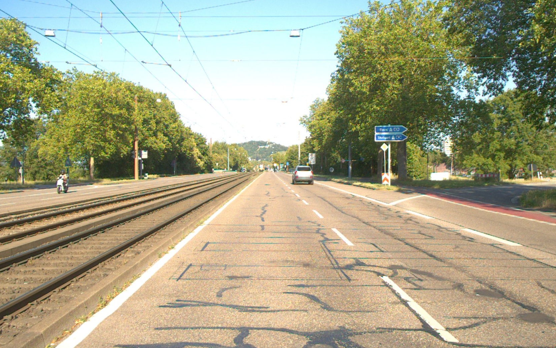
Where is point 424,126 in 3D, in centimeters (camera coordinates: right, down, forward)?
(1401, -433, 5127)

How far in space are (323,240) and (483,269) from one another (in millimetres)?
3929

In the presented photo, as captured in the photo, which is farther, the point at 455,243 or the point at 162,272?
the point at 455,243

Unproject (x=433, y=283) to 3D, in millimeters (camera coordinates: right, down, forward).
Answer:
(2113, 1412, 7348)

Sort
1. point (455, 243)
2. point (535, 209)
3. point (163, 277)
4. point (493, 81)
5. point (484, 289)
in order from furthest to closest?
point (493, 81) > point (535, 209) > point (455, 243) > point (163, 277) > point (484, 289)

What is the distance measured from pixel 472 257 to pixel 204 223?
7.59 metres

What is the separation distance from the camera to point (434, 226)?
1458cm

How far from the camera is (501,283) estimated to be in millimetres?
7372

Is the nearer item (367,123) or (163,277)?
(163,277)

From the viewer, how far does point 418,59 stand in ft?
159

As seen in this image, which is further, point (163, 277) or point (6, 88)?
point (6, 88)

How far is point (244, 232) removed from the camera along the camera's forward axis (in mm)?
12726

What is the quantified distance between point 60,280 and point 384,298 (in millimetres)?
4997

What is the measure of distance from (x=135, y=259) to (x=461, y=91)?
47007 millimetres

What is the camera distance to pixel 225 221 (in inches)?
610

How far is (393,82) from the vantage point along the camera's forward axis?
50.2m

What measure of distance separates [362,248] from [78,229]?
781 centimetres

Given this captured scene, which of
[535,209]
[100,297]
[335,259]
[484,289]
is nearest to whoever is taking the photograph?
[100,297]

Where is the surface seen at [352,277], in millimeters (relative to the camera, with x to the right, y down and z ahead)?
(1054, 1389, 7641)

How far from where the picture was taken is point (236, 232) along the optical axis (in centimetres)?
1272

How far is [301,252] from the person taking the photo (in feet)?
32.1

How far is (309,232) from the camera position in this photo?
1289cm

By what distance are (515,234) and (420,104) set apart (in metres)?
39.2
